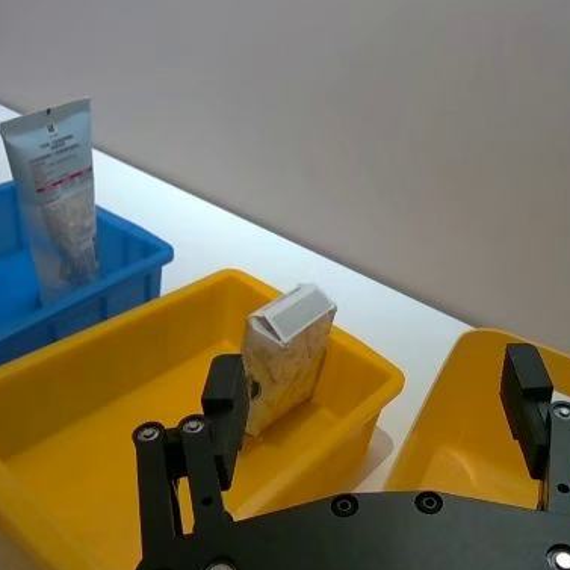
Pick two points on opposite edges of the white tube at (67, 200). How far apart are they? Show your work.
True span ≈ 5.2 cm
Opposite edges: (22, 211), (94, 194)
Apparent span = sqrt((94 - 22)^2 + (211 - 194)^2) = 74 px
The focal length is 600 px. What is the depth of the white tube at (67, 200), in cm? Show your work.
Distance from the camera = focal length * true span / apparent span = 600 * 5.2 / 74 = 42.2 cm
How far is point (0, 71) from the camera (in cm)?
81.2
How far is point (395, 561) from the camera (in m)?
0.106
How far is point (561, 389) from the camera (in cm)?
40.5
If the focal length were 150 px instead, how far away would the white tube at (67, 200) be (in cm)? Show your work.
Distance from the camera = focal length * true span / apparent span = 150 * 5.2 / 74 = 10.5 cm
